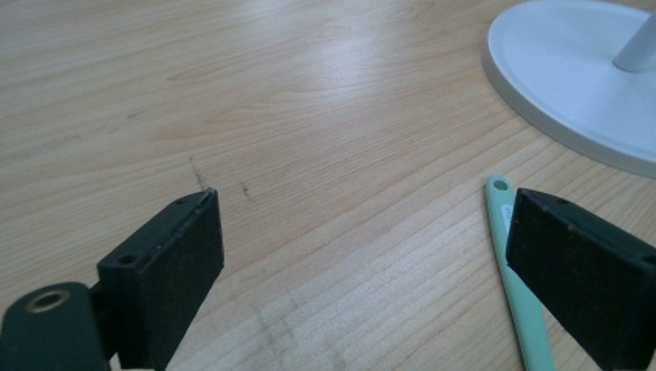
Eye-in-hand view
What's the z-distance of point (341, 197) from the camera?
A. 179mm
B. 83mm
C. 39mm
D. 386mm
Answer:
A.
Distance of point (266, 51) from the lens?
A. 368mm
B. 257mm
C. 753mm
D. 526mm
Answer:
B.
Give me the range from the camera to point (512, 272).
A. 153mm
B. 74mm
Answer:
A.
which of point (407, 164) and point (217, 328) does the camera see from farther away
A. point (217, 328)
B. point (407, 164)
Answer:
B.
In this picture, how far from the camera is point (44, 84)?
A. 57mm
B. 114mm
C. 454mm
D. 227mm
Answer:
D.
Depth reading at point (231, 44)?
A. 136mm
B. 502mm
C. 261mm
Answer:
C.
